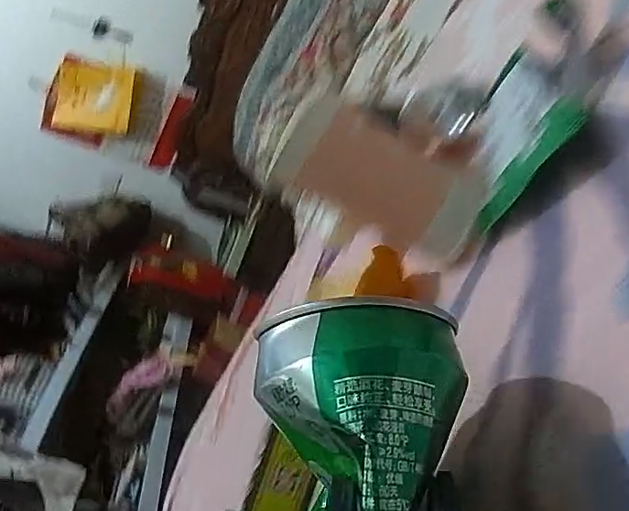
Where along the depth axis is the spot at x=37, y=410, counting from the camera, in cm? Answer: 150.8
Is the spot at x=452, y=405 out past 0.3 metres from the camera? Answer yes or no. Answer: No.
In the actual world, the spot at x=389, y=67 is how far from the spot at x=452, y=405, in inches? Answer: 39.1
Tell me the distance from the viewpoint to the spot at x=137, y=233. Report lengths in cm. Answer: 245.6
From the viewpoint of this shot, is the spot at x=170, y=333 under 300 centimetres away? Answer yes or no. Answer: Yes.
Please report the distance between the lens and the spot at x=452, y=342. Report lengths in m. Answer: 0.126
